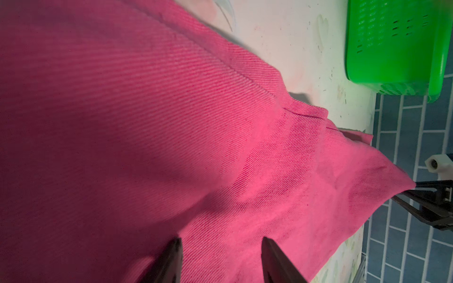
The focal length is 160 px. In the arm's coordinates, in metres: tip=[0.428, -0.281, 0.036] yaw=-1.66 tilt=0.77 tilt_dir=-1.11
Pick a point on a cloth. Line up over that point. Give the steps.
Cloth: pixel (159, 139)
Spot straight below the gripper: (214, 234)
Offset right in the image ≈ -0.031 m
Offset up in the image ≈ 0.056 m
Image right, in the arm's axes = (cos(yaw), sin(yaw)) = (cos(-1.66), sin(-1.66)) = (-0.089, -0.996)
Image up, in the arm's axes = (-sin(yaw), cos(yaw)) = (0.996, -0.089)
Move = offset right × image right + offset up × image up = -0.031 × (-0.089, -0.996) + 0.056 × (0.996, -0.089) = (0.059, 0.026) m
New position = tip + move = (0.428, -0.281) + (0.059, 0.026) = (0.487, -0.255) m
Length of the move = √(0.059² + 0.026²) = 0.064 m
Lined up before moving (within 0.02 m)? 0.064 ≥ 0.02, so no
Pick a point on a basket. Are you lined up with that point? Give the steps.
Basket: pixel (398, 34)
Spot straight below the gripper: (214, 234)
Offset right in the image ≈ 0.268 m
Offset up in the image ≈ 0.183 m
Image right, in the arm's axes = (cos(yaw), sin(yaw)) = (cos(-1.66), sin(-1.66)) = (-0.089, -0.996)
Image up, in the arm's axes = (-sin(yaw), cos(yaw)) = (0.996, -0.089)
Move = offset right × image right + offset up × image up = 0.268 × (-0.089, -0.996) + 0.183 × (0.996, -0.089) = (0.158, -0.283) m
New position = tip + move = (0.428, -0.281) + (0.158, -0.283) = (0.586, -0.564) m
Length of the move = √(0.158² + (-0.283)²) = 0.324 m
Lined up (within 0.02 m)? 0.324 ≥ 0.02, so no
